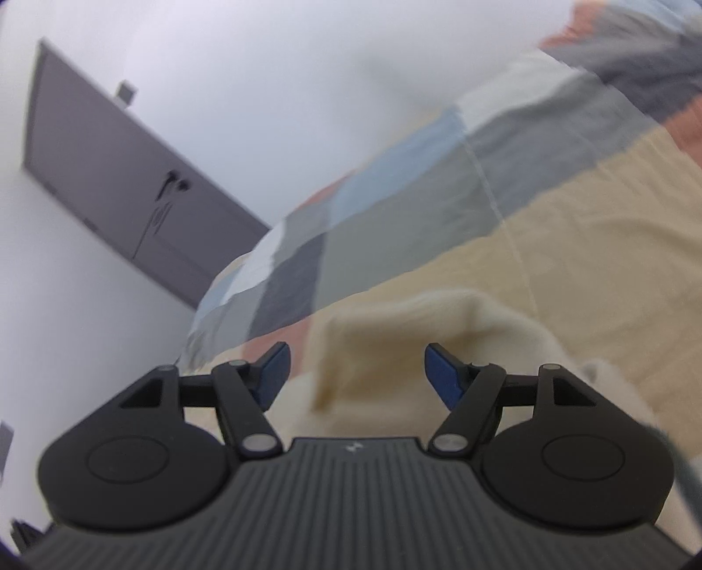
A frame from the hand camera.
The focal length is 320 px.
What's the distance to the bed at pixel (592, 219) from the camera position?
A) 0.050 m B) 0.100 m C) 0.199 m
Answer: C
Need depth of the grey door at pixel (132, 184) from the camera.
A) 1.321 m B) 0.239 m C) 0.423 m D) 0.747 m
Answer: A
Which lies at a shorter distance from the camera: the spot at pixel (578, 190) or the spot at pixel (243, 62)?
A) the spot at pixel (578, 190) B) the spot at pixel (243, 62)
Answer: A
how much farther is the spot at pixel (78, 344) compared to the spot at pixel (396, 186)
A) 2.713 m B) 1.531 m C) 0.864 m
Answer: C
Estimate the distance that separates the spot at pixel (243, 62) and the bed at pixel (592, 219).
A) 0.637 m B) 1.996 m C) 1.128 m
Answer: C
Pick the nearer of the spot at pixel (397, 71) and the spot at pixel (203, 216).
A) the spot at pixel (203, 216) B) the spot at pixel (397, 71)
Answer: B
For this image, is the spot at pixel (265, 50) less than 0.7 m away from the camera?
A) No B) Yes
Answer: A
